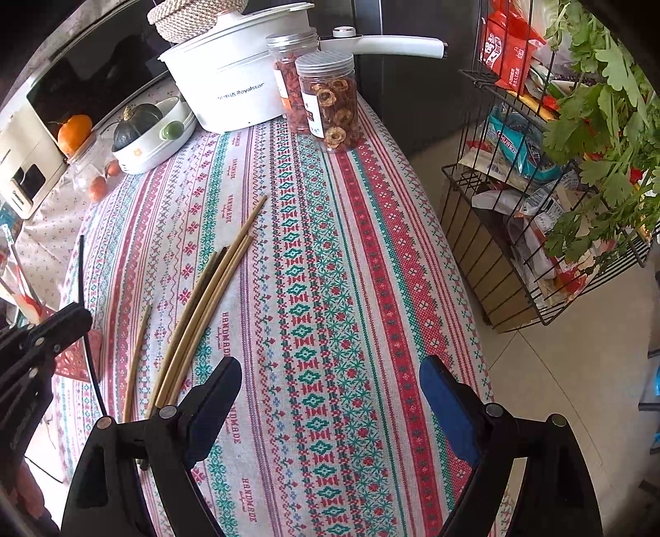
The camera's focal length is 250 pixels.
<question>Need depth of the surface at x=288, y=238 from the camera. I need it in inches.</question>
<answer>Estimated at 9.0 in.</answer>
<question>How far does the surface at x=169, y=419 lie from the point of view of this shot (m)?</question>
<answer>The surface at x=169, y=419 sits about 0.063 m away.</answer>
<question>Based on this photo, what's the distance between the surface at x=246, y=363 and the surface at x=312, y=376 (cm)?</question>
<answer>My estimate is 5.4 cm.</answer>
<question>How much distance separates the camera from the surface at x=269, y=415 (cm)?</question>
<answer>About 17.0 cm.</answer>
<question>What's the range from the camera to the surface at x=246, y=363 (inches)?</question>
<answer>Roughly 7.4 in from the viewpoint.</answer>
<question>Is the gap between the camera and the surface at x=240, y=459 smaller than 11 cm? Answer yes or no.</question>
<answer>no</answer>
